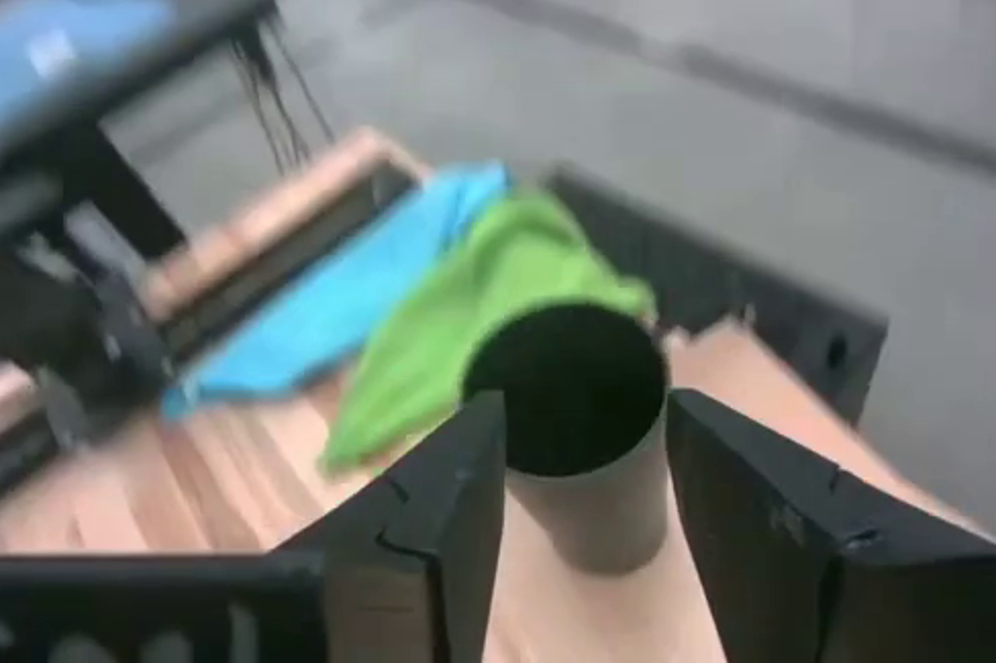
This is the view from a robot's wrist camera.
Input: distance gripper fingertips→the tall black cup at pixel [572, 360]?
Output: 0.169 meters
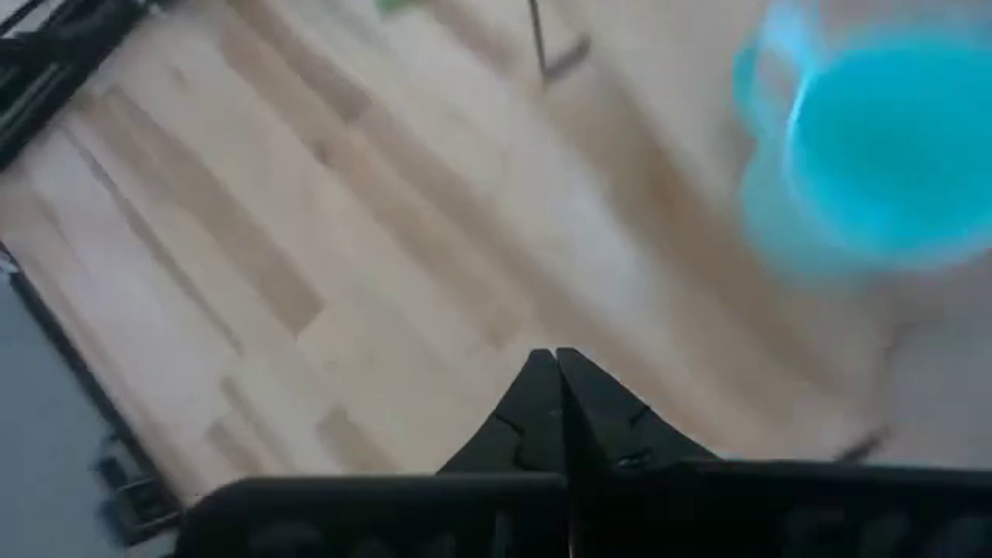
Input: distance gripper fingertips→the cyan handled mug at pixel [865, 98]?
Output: 0.195 meters
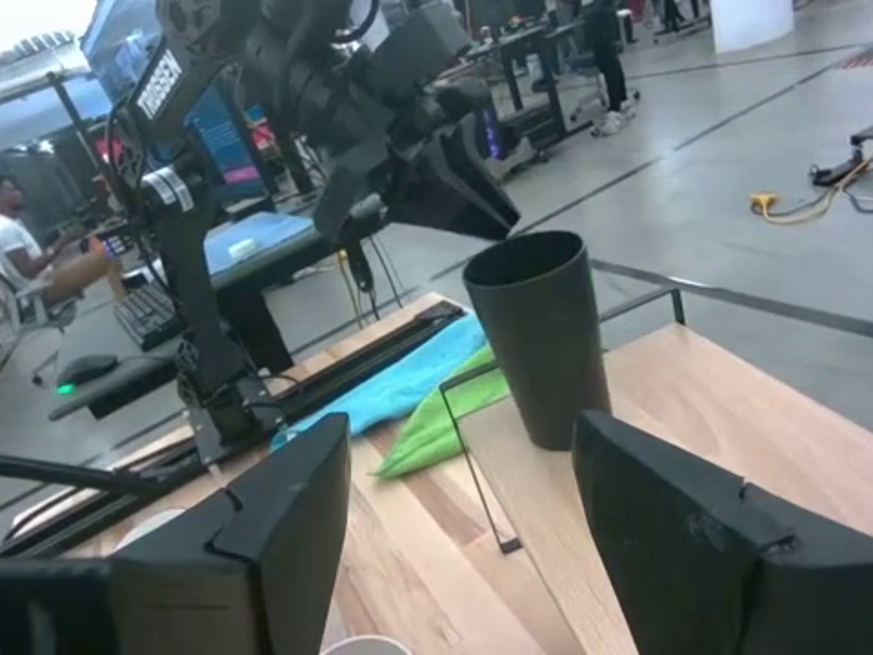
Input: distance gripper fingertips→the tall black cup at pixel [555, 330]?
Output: 0.257 meters
